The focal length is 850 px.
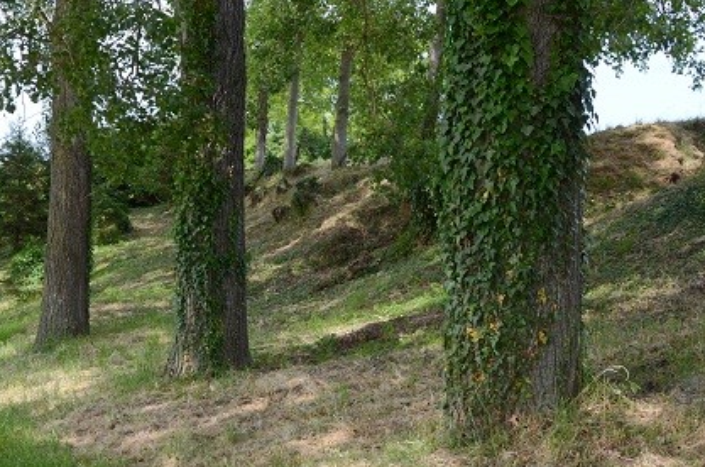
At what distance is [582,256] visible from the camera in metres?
5.85

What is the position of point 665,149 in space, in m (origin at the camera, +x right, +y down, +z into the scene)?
(6.02, -1.63, 17.78)

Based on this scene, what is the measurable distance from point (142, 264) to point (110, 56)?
51.5 feet

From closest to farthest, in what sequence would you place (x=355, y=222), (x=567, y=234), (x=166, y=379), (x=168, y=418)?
(x=567, y=234), (x=168, y=418), (x=166, y=379), (x=355, y=222)

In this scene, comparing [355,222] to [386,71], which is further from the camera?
[355,222]

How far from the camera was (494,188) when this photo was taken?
5601 mm

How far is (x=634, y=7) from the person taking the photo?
19.7 ft

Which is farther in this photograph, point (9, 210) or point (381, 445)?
point (9, 210)

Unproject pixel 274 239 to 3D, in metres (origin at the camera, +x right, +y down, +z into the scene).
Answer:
(-2.07, 0.16, 22.38)

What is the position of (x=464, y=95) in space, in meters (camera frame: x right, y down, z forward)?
(0.72, -0.91, 5.81)

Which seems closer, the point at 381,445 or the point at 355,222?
the point at 381,445

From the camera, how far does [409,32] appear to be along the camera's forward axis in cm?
1167

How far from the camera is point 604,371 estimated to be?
585cm

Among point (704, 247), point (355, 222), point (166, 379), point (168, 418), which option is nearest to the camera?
point (168, 418)

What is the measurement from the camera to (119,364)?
10.5m

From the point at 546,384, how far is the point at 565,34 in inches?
87.0

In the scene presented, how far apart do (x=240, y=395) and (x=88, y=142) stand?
3376mm

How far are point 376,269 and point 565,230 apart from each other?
11549 millimetres

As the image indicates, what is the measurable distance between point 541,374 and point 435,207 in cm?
968

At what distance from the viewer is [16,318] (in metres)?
16.7

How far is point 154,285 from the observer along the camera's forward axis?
20607mm

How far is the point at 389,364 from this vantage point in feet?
27.9

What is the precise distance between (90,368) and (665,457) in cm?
760
